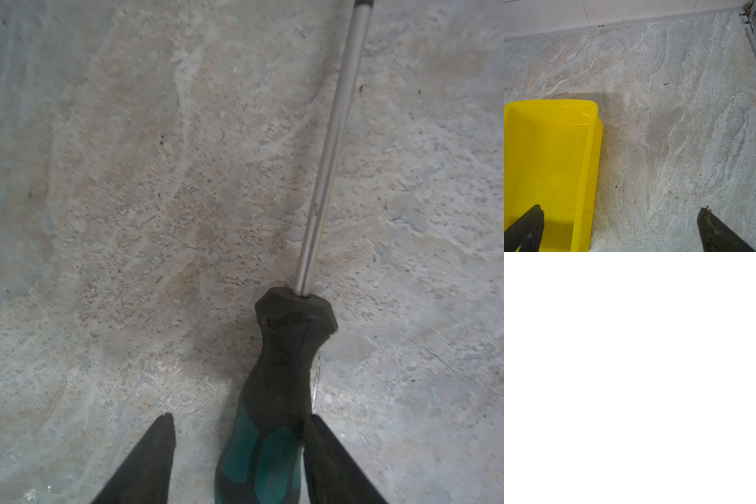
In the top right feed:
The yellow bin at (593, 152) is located 0.155 meters from the end effector's fingertips.
